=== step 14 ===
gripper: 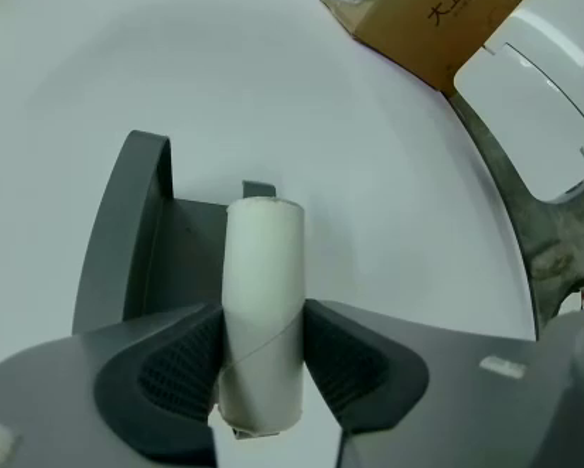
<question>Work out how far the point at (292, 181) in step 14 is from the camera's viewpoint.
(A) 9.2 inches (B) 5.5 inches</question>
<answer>(A)</answer>
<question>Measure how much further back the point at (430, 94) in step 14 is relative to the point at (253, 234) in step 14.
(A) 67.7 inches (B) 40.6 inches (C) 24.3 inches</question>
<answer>(C)</answer>
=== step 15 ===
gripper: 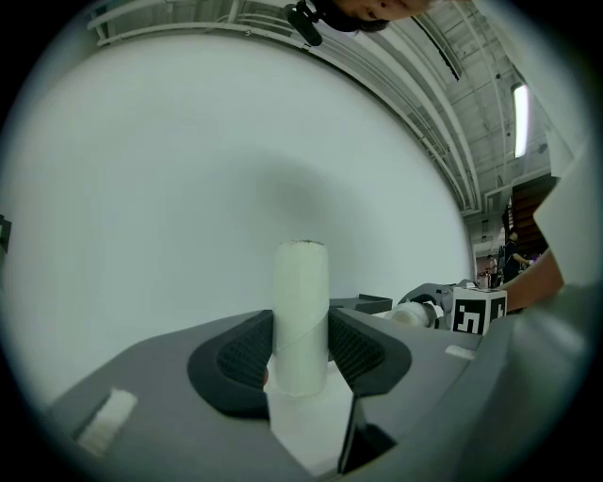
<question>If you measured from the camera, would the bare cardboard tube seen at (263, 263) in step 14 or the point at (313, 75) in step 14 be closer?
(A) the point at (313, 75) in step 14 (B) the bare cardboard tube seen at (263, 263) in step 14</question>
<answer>(B)</answer>
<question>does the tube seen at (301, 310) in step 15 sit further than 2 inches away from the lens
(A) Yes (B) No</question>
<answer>(A)</answer>
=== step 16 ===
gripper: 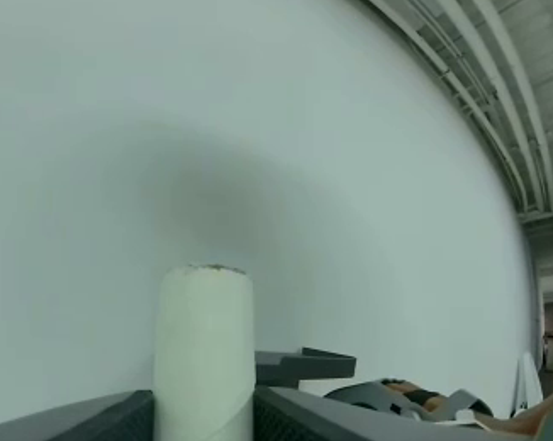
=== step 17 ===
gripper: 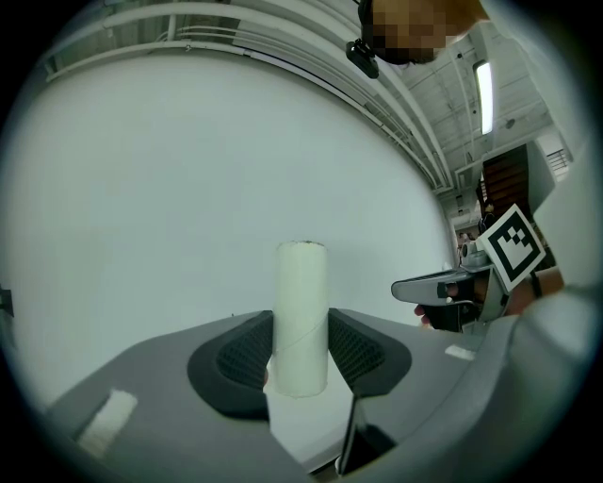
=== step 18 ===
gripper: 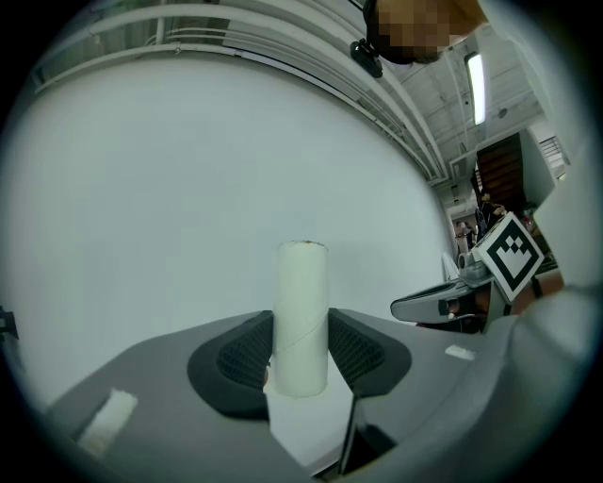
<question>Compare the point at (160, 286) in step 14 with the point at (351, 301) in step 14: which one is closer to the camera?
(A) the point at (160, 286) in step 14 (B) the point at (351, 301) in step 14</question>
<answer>(A)</answer>
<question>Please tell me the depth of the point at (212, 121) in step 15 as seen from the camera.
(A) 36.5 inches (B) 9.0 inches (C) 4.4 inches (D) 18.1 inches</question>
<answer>(B)</answer>
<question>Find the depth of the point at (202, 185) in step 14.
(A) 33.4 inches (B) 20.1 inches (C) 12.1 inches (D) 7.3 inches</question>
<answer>(D)</answer>
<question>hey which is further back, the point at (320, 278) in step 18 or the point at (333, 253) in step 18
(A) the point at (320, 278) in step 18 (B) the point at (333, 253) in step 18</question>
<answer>(B)</answer>
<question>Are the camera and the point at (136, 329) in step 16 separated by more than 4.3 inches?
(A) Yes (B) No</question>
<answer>(A)</answer>
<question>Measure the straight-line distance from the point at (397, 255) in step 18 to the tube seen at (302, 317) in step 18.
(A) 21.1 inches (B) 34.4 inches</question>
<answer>(B)</answer>
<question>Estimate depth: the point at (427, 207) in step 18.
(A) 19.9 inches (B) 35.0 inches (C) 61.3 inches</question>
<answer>(C)</answer>
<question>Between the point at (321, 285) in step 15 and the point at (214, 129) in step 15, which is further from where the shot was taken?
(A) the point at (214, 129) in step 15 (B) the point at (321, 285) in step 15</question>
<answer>(A)</answer>
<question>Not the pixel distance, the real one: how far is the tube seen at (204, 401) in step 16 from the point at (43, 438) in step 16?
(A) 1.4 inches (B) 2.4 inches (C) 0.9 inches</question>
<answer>(B)</answer>
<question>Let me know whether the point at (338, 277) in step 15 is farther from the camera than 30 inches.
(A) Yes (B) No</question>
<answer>(B)</answer>
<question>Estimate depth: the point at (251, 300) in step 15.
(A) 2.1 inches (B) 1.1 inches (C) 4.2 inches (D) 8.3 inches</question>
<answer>(D)</answer>
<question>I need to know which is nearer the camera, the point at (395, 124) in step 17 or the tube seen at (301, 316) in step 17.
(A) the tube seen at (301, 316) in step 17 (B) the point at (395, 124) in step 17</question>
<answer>(A)</answer>
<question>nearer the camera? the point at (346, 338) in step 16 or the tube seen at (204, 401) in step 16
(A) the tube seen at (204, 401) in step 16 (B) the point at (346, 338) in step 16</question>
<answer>(A)</answer>
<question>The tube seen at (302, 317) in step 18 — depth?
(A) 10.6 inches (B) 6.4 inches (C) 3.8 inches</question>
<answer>(C)</answer>
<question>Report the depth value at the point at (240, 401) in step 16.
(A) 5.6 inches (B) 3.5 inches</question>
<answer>(B)</answer>
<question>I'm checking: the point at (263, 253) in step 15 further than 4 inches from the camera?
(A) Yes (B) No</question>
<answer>(A)</answer>
